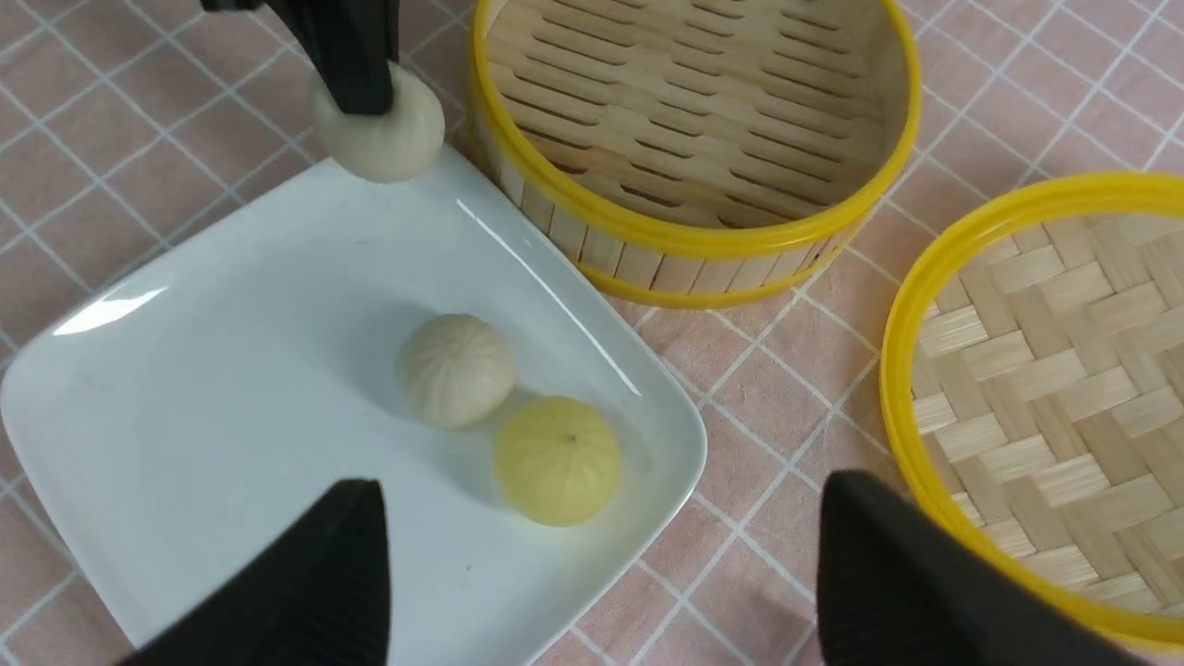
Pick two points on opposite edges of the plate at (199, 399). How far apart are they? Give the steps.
True size: about 24.7 cm
Edges: (110, 608), (600, 295)
Size in the image = sqrt((600 - 110)^2 + (608 - 295)^2) = 581 px
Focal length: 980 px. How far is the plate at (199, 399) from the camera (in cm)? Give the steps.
Distance = focal length * true size / size in the image = 980 * 24.7 / 581 = 41.7 cm
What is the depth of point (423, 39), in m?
0.56
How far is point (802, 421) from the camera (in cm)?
47.2
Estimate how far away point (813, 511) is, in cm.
45.0
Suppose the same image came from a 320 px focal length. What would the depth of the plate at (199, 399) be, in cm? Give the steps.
Distance = focal length * true size / size in the image = 320 * 24.7 / 581 = 13.6 cm
